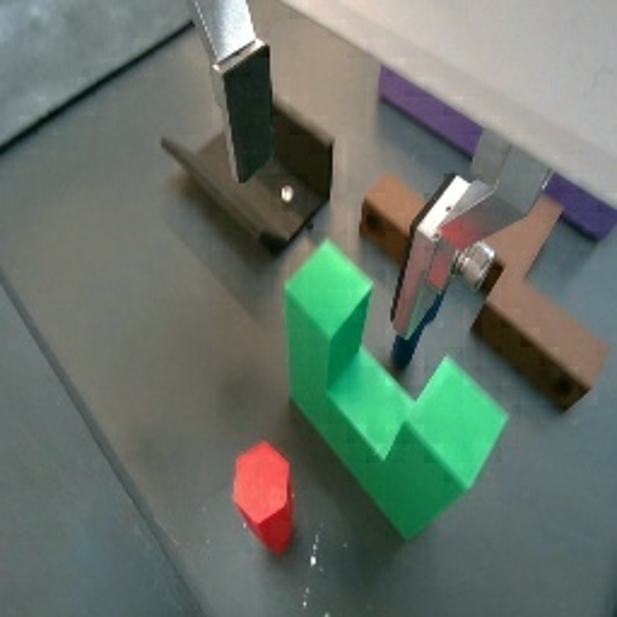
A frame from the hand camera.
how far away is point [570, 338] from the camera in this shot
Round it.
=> 24 centimeters, roughly.
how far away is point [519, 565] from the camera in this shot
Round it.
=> 22 centimeters, roughly.
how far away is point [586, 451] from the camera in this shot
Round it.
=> 24 centimeters, roughly.
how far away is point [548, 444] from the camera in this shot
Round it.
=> 24 centimeters, roughly.
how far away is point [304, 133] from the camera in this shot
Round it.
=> 31 centimeters, roughly.
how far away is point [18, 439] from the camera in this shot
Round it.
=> 21 centimeters, roughly.
